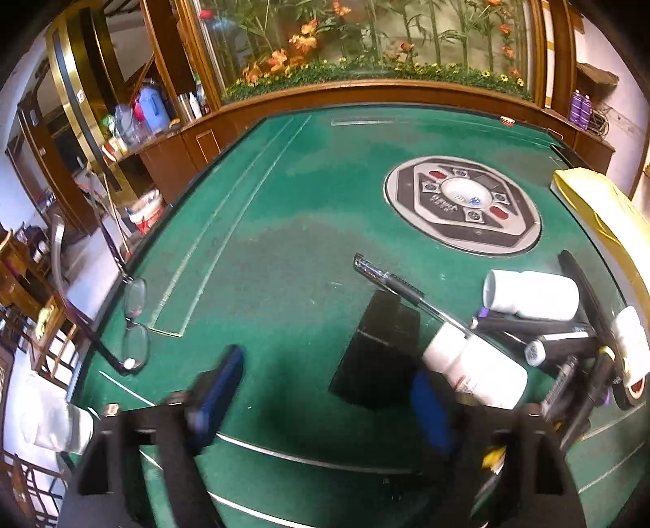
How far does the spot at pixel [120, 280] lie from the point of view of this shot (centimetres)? The z-distance from the camera to the spot at pixel [120, 280] is 23.1 cm.
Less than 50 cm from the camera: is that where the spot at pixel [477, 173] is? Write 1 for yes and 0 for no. 1
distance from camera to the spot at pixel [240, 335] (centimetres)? The spot at pixel [240, 335] has a depth from the camera of 17.6 cm.
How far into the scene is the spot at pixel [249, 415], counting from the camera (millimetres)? In camera coordinates, the spot at pixel [249, 415] has a depth of 138 mm.
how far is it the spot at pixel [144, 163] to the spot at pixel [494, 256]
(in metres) The segment joining the spot at pixel [144, 163] and the spot at pixel [494, 256] has a length of 1.840 m.
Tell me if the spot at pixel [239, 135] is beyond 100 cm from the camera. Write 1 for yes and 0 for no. 0
